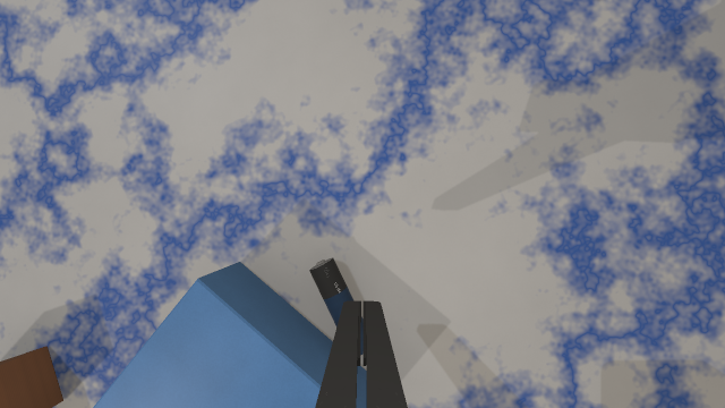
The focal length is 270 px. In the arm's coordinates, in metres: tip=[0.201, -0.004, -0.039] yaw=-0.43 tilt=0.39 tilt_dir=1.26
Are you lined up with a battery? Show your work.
Battery: pixel (332, 288)
Where the gripper would land: (365, 277)
Offset right in the picture ≈ -0.017 m
Offset up in the picture ≈ -0.002 m
Picture right, in the arm's axes = (cos(yaw), sin(yaw)) = (cos(-0.43), sin(-0.43)) = (0.909, -0.417)
Picture up, in the arm's axes = (-sin(yaw), cos(yaw)) = (0.417, 0.909)
Move = offset right · picture right + offset up · picture up = -0.017 · (0.909, -0.417) + (-0.002) · (0.417, 0.909) = (-0.016, 0.005) m
Target = tip + move = (0.201, -0.004) + (-0.016, 0.005) = (0.185, 0.001) m
Distance to move = √((-0.016)² + 0.005²) = 0.017 m
Lined up (within 0.02 m)? 0.017 < 0.02, so yes
